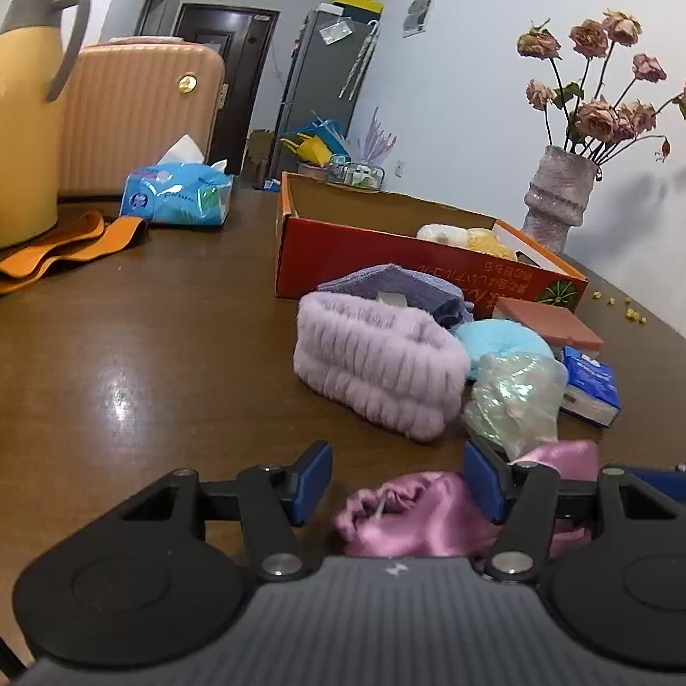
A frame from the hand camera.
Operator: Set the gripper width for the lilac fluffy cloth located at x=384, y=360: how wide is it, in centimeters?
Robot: 6.4 cm wide.
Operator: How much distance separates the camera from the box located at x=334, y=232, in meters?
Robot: I'd estimate 0.298 m.
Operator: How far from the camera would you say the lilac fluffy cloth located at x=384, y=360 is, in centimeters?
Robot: It's 20.2 cm away.
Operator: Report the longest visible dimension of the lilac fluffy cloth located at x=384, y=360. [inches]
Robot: Roughly 3.8 in at its longest.
